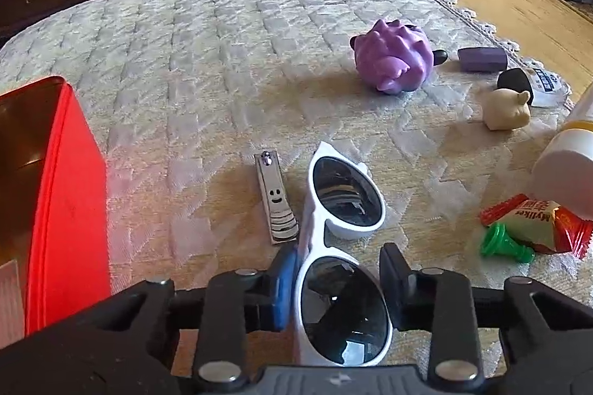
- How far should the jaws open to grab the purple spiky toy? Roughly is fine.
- 0.05 m.
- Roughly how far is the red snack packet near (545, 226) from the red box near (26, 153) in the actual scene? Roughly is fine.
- 0.29 m.
